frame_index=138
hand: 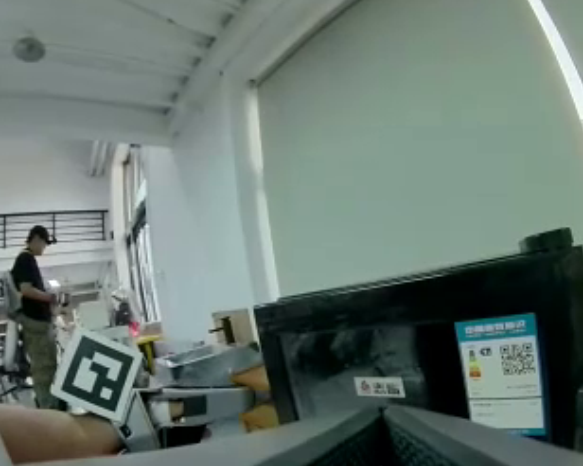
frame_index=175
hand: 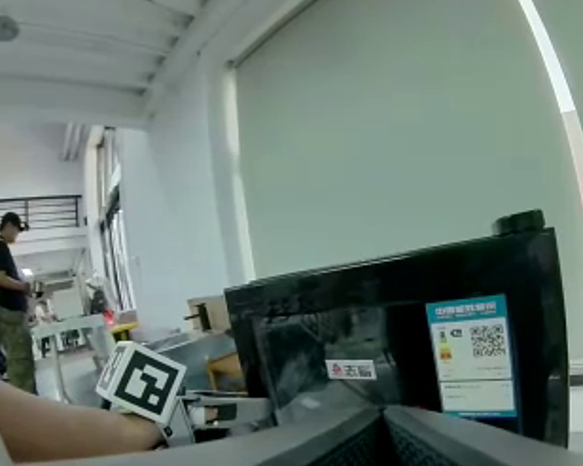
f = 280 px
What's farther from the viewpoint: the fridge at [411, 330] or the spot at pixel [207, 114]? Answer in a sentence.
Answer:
From the camera's viewpoint, the farther of the fridge at [411, 330] and the spot at pixel [207, 114] is the spot at pixel [207, 114].
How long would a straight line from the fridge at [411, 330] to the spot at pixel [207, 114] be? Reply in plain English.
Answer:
Straight-line distance, the fridge at [411, 330] to the spot at pixel [207, 114]: 195.8 cm.
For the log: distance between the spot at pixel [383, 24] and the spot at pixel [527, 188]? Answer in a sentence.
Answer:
The spot at pixel [527, 188] lies at a distance from the spot at pixel [383, 24] of about 100.8 cm.
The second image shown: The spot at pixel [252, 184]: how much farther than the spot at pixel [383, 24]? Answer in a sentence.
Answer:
How much farther the spot at pixel [252, 184] is than the spot at pixel [383, 24] from the camera: 64.8 cm.
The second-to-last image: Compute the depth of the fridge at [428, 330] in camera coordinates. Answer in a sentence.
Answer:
Looking through the camera, the fridge at [428, 330] is about 22.0 cm away.
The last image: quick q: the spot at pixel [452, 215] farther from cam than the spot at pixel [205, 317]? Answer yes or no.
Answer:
No.
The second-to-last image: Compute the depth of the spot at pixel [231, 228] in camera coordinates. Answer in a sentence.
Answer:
The spot at pixel [231, 228] is at a depth of 190.6 cm.
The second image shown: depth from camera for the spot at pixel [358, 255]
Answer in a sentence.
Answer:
The camera's distance to the spot at pixel [358, 255] comes out to 128.3 cm.
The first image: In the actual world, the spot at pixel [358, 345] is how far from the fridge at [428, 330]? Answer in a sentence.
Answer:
Measured point to point, the spot at pixel [358, 345] and the fridge at [428, 330] are 8.2 cm apart.
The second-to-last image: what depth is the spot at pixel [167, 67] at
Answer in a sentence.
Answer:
The distance from the camera to the spot at pixel [167, 67] is 219.9 cm.
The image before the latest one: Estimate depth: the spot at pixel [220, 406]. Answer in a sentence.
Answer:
From the lens, the spot at pixel [220, 406] is about 26.5 cm away.
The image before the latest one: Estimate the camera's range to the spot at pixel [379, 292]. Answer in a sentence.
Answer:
The photo places the spot at pixel [379, 292] at a depth of 25.9 cm.
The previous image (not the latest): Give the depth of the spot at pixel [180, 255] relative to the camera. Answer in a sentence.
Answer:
The distance between the lens and the spot at pixel [180, 255] is 269.5 cm.
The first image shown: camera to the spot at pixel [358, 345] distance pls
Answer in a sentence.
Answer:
The camera's distance to the spot at pixel [358, 345] comes out to 27.6 cm.
